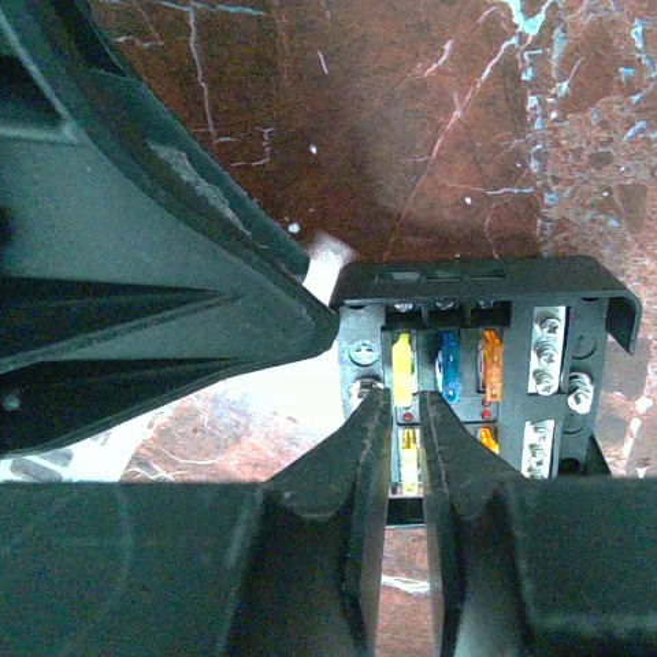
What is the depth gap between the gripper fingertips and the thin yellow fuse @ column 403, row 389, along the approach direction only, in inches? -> ~0.3 inches
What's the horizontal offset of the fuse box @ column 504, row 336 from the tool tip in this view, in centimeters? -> Right 3.3 centimeters
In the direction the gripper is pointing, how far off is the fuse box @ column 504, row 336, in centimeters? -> ~1.7 centimeters
